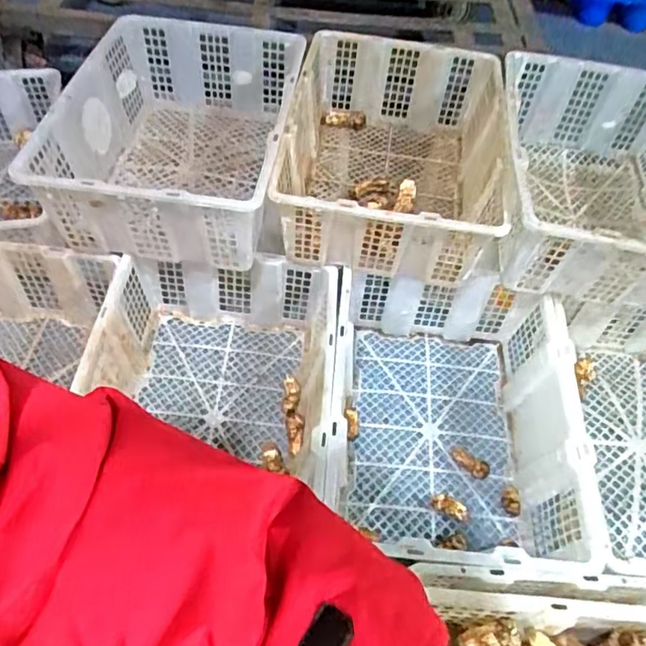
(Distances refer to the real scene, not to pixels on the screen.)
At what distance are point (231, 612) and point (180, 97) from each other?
3.721 ft

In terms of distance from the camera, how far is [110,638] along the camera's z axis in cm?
26.1

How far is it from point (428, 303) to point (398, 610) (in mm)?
729

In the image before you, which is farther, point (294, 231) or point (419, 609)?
point (294, 231)

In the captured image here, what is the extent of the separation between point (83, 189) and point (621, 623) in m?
0.788

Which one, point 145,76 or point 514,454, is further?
point 145,76

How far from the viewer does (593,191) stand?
1.003 metres

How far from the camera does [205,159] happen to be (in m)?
1.002

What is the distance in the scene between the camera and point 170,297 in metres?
0.988

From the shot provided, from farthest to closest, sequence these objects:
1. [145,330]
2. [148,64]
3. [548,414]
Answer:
1. [148,64]
2. [145,330]
3. [548,414]

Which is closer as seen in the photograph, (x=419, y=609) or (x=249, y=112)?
(x=419, y=609)

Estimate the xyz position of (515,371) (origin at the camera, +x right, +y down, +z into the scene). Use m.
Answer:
(0.331, 0.083, 0.933)

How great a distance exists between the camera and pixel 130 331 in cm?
88.0

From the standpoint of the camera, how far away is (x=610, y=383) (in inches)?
37.09

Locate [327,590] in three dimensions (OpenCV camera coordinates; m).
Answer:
(0.002, 0.133, 0.271)

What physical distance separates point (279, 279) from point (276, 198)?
0.211 meters

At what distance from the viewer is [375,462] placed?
34.11 inches

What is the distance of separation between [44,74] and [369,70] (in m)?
0.727

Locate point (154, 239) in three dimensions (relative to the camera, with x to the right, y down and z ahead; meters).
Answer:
(-0.258, -0.128, 0.832)

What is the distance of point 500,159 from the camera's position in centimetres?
80.1

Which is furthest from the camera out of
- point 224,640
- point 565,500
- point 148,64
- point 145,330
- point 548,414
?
point 148,64

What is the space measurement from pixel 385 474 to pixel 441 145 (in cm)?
63.5

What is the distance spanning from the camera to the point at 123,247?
86.1 centimetres
